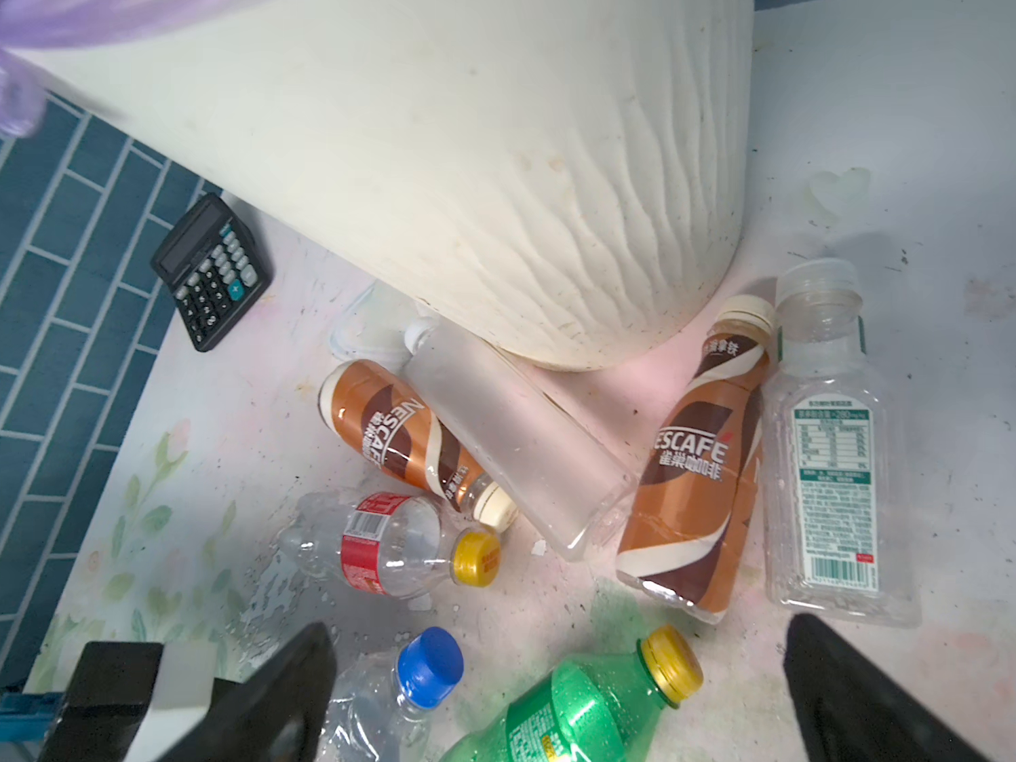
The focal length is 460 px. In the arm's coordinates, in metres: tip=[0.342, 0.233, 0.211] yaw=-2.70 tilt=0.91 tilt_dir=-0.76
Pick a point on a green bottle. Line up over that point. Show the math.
Green bottle: pixel (586, 718)
Going straight down, the gripper lands at: (673, 599)
Error right in the image ~ -0.047 m
Error up in the image ~ -0.050 m
Image right, in the arm's axes = (cos(yaw), sin(yaw)) = (cos(-2.70), sin(-2.70)) = (-0.904, -0.427)
Image up, in the arm's axes = (-sin(yaw), cos(yaw)) = (0.427, -0.904)
Move = error right * image right + error up * image up = -0.047 * (-0.904, -0.427) + (-0.050) * (0.427, -0.904) = (0.021, 0.065) m
Goal = tip + move = (0.342, 0.233) + (0.021, 0.065) = (0.363, 0.298) m
Length of the move = sqrt(0.021**2 + 0.065**2) = 0.068 m
Already lined up (within 0.02 m)? 0.068 >= 0.02, so no
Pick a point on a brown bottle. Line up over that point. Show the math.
Brown bottle: pixel (378, 413)
Going straight down, the gripper lands at: (673, 599)
Error right in the image ~ -0.192 m
Error up in the image ~ 0.106 m
Image right, in the arm's axes = (cos(yaw), sin(yaw)) = (cos(-2.70), sin(-2.70)) = (-0.904, -0.427)
Image up, in the arm's axes = (-sin(yaw), cos(yaw)) = (0.427, -0.904)
Move = error right * image right + error up * image up = -0.192 * (-0.904, -0.427) + 0.106 * (0.427, -0.904) = (0.219, -0.014) m
Goal = tip + move = (0.342, 0.233) + (0.219, -0.014) = (0.561, 0.219) m
Length of the move = sqrt(0.219**2 + (-0.014)**2) = 0.219 m
Already lined up (within 0.02 m)? 0.219 >= 0.02, so no
